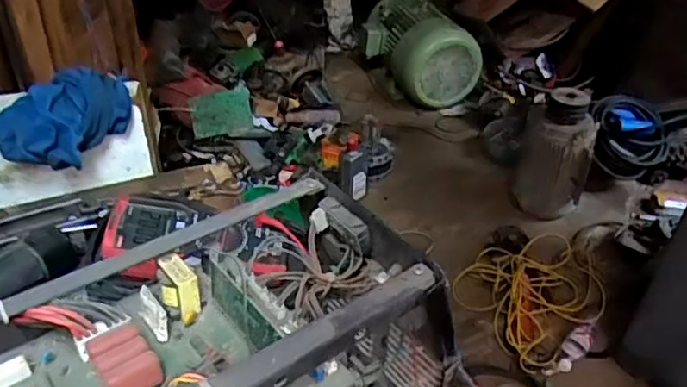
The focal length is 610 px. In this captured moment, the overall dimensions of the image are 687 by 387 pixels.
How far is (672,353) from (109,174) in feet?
3.927

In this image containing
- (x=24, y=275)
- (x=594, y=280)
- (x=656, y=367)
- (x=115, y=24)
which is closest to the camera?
(x=24, y=275)

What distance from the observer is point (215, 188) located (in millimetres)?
725

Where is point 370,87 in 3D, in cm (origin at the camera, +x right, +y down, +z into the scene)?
(7.8, -30.8, 178.5)

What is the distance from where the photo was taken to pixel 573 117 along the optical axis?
1407mm

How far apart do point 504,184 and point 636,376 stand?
568 millimetres

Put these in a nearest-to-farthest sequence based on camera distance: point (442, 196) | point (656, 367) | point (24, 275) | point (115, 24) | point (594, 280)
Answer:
point (24, 275)
point (115, 24)
point (656, 367)
point (594, 280)
point (442, 196)

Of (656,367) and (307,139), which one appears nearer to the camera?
(656,367)

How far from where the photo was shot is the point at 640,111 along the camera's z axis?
1.504 metres

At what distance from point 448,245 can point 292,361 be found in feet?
4.408

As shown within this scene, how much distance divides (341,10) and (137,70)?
655 mm

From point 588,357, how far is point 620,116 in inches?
23.12

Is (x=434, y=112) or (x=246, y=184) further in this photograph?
(x=434, y=112)

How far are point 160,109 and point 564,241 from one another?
41.83 inches

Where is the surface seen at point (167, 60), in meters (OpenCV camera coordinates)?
(-0.430, -0.325, 1.514)

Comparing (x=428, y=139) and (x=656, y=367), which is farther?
(x=428, y=139)

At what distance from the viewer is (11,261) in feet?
1.870

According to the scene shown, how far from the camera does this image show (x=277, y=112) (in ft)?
5.255

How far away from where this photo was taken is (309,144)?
1.613m

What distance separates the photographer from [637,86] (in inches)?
61.43

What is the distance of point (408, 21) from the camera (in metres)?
1.564

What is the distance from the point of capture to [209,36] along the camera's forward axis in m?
1.548

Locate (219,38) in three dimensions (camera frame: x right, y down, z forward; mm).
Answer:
(-311, -389, 1551)
